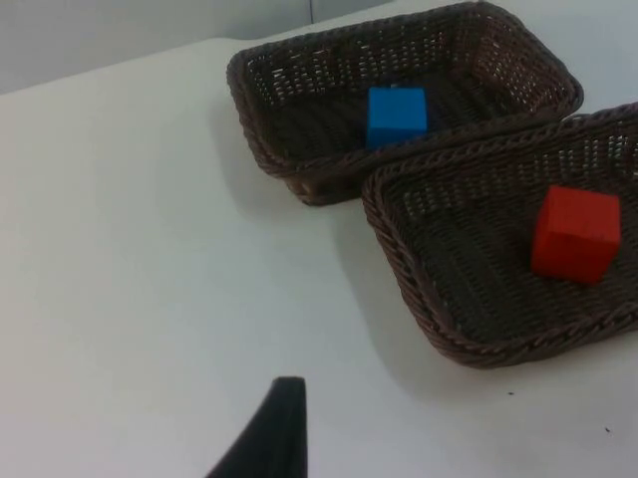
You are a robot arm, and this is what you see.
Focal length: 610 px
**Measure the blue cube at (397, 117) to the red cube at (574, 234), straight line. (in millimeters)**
179 millimeters

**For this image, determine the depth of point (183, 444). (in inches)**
16.3 inches

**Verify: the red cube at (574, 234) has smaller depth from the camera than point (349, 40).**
yes

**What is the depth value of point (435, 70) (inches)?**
25.6 inches

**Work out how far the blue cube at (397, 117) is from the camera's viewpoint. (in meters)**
0.528 meters

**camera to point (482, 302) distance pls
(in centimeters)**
46.4 centimeters

